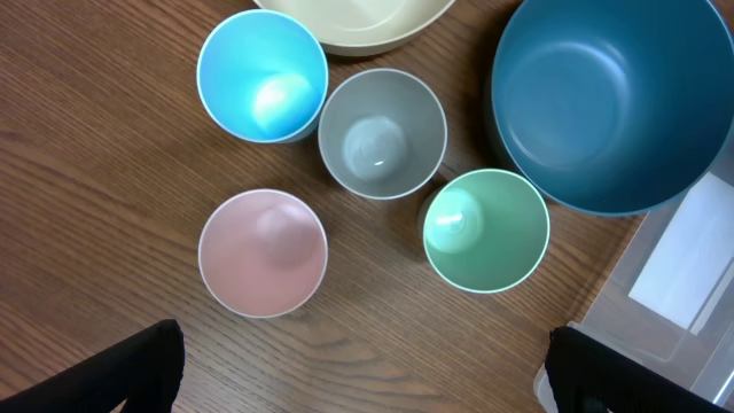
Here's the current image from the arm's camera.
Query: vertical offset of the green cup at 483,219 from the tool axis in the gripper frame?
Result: 2.8 inches down
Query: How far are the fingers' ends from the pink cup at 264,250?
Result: roughly 8.4 inches
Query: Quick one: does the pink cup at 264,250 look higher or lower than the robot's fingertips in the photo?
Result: higher
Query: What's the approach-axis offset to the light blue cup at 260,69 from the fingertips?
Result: roughly 8.8 inches
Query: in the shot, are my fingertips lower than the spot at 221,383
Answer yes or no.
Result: no
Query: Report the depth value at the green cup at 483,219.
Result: roughly 12.0 inches
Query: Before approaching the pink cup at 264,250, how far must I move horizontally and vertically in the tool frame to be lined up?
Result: 3.2 inches to the left, 3.4 inches down
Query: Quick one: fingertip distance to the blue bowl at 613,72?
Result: roughly 12.9 inches
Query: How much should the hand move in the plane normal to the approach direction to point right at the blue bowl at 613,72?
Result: 8.0 inches to the right, 1.5 inches up
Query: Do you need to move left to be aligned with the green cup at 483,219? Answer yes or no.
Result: no
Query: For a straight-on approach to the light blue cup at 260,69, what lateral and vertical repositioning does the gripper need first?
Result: 3.2 inches to the left, 1.7 inches up
